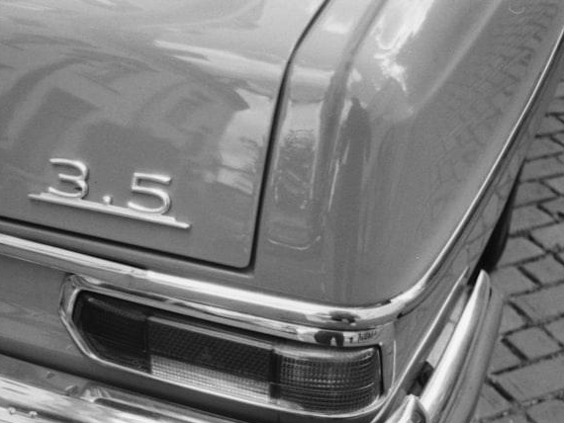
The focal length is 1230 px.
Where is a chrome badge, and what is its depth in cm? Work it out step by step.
Pixel: (133, 210)
Endpoints: (28, 196), (188, 223)
Apparent span = √((188 - 28)² + (223 - 196)²) = 162 px
True span ≈ 16.7 cm
Distance from the camera = focal length · true span / apparent span = 1230 · 16.7 / 162 = 126.8 cm
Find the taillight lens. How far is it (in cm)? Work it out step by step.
Pixel: (228, 358)
Endpoints: (73, 319), (379, 393)
Apparent span = √((379 - 73)² + (393 - 319)²) = 315 px
True span ≈ 33.8 cm
Distance from the camera = focal length · true span / apparent span = 1230 · 33.8 / 315 = 132.0 cm
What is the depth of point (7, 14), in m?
1.294
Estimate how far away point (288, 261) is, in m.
1.235
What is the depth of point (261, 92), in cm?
120.6
